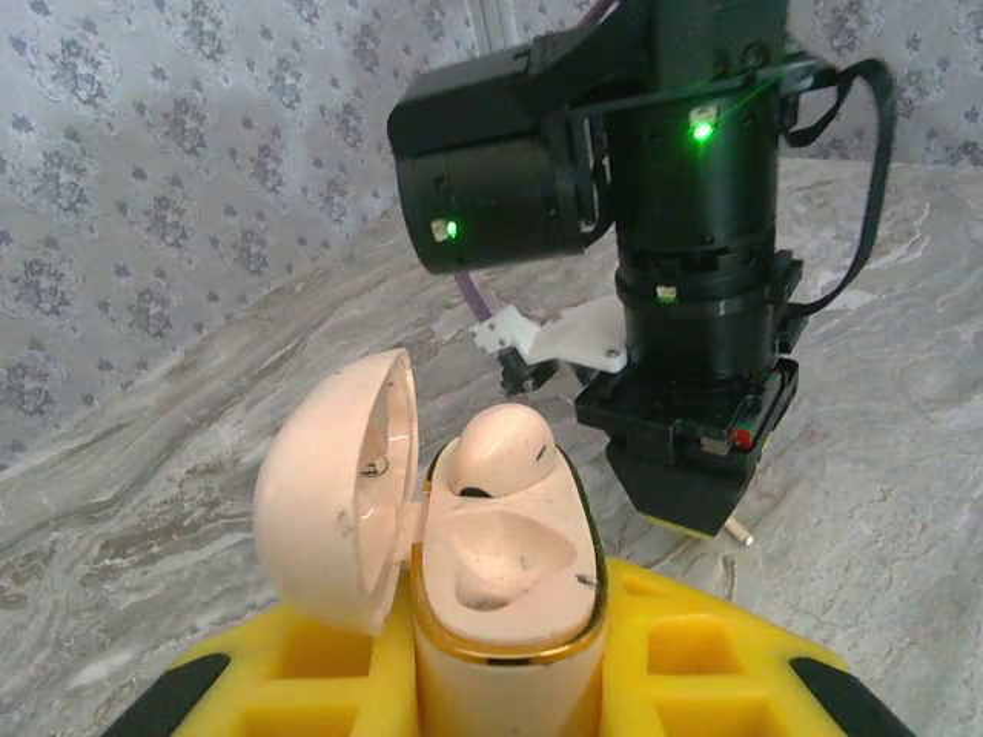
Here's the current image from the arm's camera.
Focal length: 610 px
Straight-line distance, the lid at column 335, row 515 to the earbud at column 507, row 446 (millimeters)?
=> 32
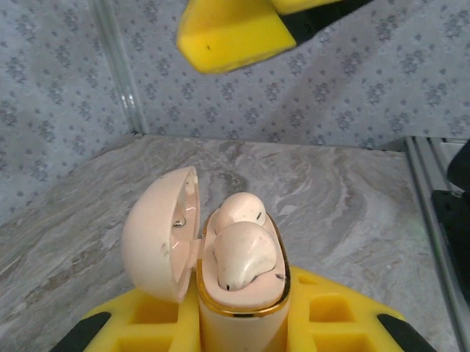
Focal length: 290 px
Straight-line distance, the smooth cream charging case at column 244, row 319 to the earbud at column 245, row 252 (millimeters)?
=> 13
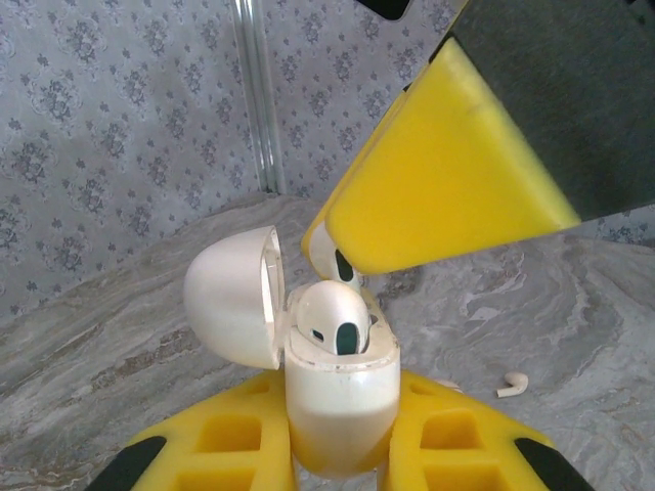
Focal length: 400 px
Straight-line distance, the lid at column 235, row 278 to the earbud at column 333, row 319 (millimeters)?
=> 17
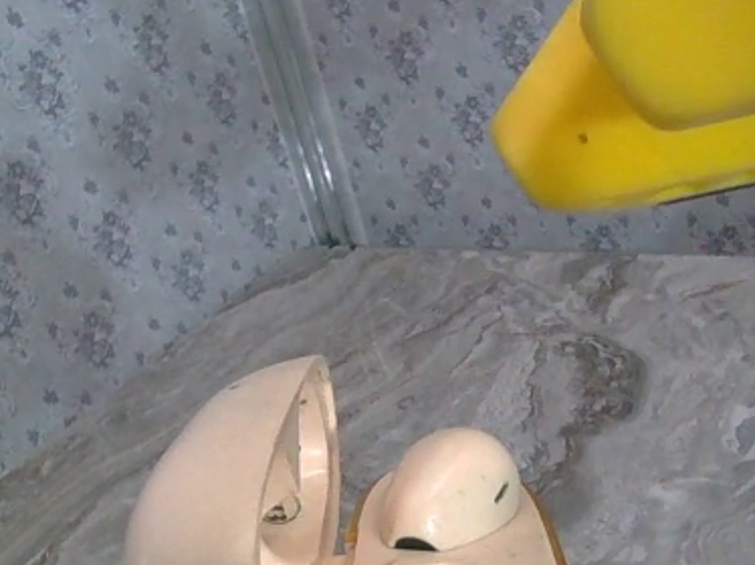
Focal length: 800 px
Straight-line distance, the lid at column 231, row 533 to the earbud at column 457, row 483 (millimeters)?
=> 31
